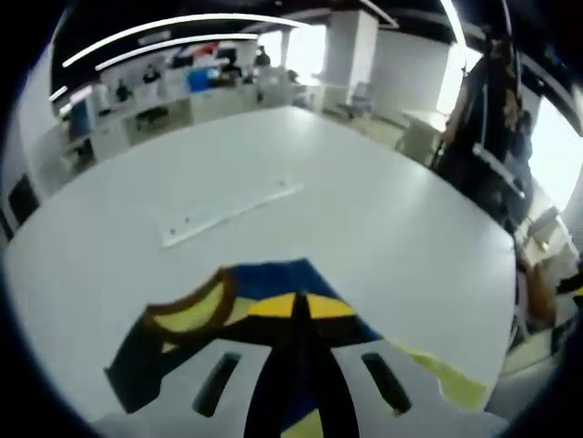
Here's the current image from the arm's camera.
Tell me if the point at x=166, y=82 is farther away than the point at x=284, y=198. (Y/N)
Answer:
Y
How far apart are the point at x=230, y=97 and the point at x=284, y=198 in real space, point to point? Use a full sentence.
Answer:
The straight-line distance between the point at x=230, y=97 and the point at x=284, y=198 is 2.03 m.
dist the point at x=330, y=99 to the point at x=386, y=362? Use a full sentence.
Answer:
distance from the point at x=330, y=99 to the point at x=386, y=362 is roughly 3.77 m
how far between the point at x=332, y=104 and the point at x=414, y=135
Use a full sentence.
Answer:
The 3D distance between the point at x=332, y=104 and the point at x=414, y=135 comes to 1.92 m.
